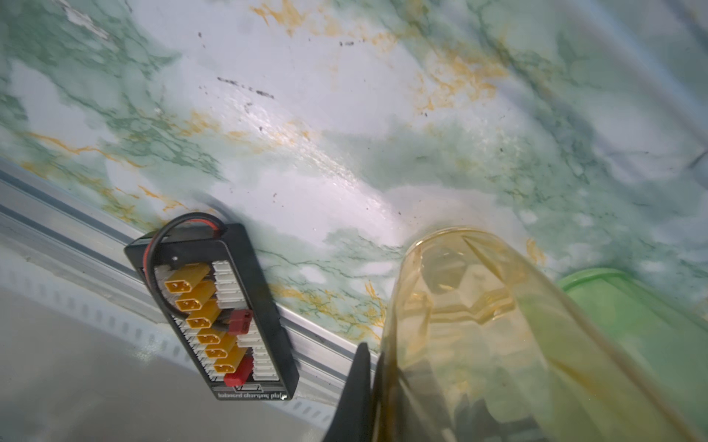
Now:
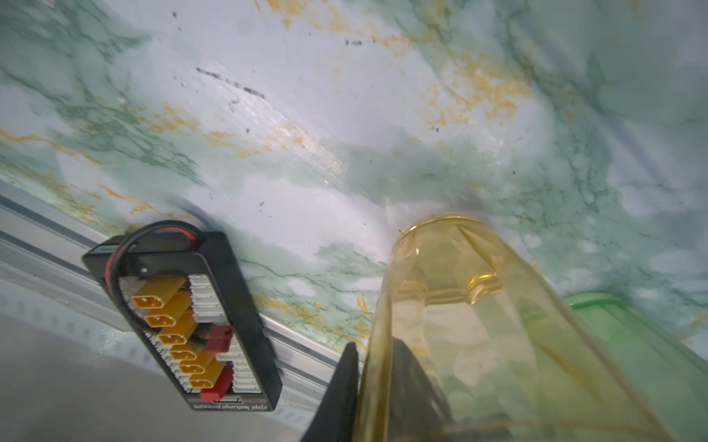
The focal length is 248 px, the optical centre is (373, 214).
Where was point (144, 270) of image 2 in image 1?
[175, 258]
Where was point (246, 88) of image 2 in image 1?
[258, 91]
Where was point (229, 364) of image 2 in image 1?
[249, 350]
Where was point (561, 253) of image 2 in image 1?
[557, 227]
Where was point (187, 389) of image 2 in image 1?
[212, 377]
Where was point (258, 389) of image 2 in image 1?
[276, 377]
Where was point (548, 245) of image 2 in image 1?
[544, 220]
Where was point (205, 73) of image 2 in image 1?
[225, 81]
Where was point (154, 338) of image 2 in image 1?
[183, 325]
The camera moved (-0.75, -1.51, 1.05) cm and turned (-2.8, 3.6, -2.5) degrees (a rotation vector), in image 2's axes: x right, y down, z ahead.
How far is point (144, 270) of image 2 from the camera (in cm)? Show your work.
In image 1: (175, 258)
Lens distortion: small
Corrected for the turn = (175, 258) rotated by (2.8, -3.6, 2.5) degrees = (148, 238)
Disparity in y = 238 − 270 = -32 px
Pixels from centre = 238 − 214 = 24 px
Depth = (focal length × move down − pixels from centre × move ahead) ÷ disparity = (248 × (-1.51) − 24 × 1.05) ÷ (-32) = (-374.48 − 25.2) ÷ (-32) = -399.68 ÷ (-32) = 12.5 cm
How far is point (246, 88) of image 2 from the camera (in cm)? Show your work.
In image 1: (258, 91)
Lens distortion: small
Corrected for the turn = (258, 91) rotated by (2.8, -3.6, 2.5) degrees = (241, 66)
Disparity in y = 66 − 88 = -22 px
Pixels from centre = 66 − 214 = -148 px
Depth = (focal length × move down − pixels from centre × move ahead) ÷ disparity = (248 × (-1.51) − (-148) × 1.05) ÷ (-22) = (-374.48 − (-155.4)) ÷ (-22) = -219.08 ÷ (-22) = 10.0 cm
